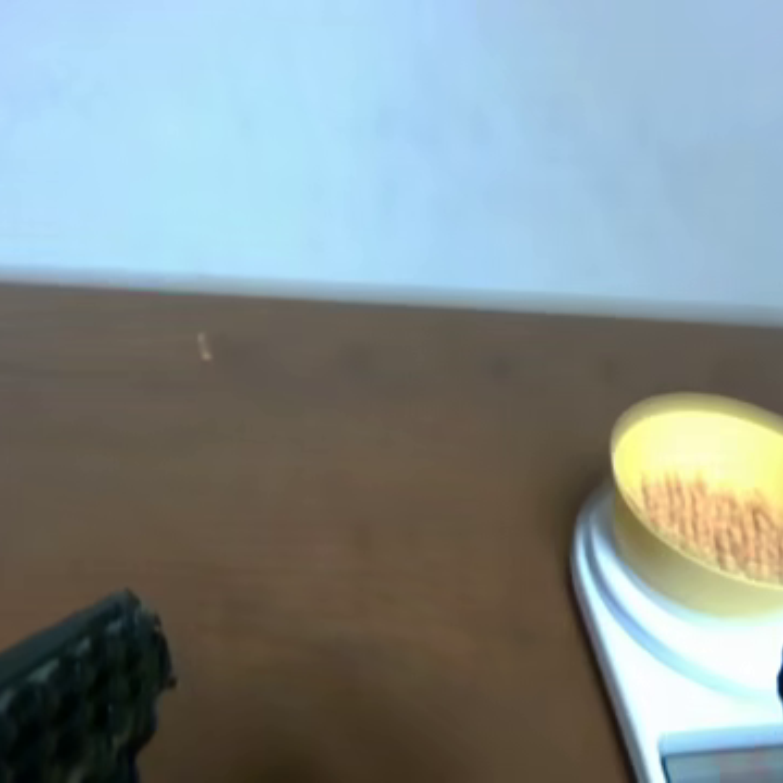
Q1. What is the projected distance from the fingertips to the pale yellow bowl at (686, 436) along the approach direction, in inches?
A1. 9.9 in

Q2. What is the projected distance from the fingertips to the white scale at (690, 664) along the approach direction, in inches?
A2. 5.8 in

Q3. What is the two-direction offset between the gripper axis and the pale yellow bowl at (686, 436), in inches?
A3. right: 4.2 in and down: 4.4 in

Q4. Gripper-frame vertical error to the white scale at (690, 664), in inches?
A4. down: 6.4 in

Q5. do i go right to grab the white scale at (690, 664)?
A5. yes

